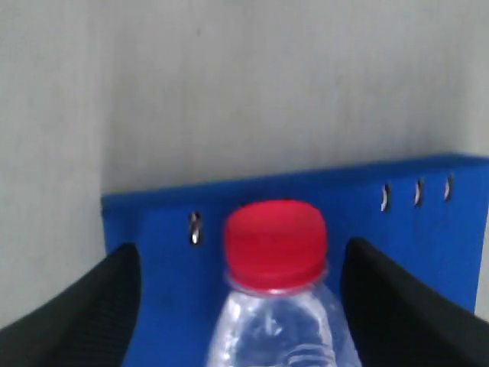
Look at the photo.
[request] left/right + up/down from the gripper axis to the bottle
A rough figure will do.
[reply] right 1 cm, then up 1 cm
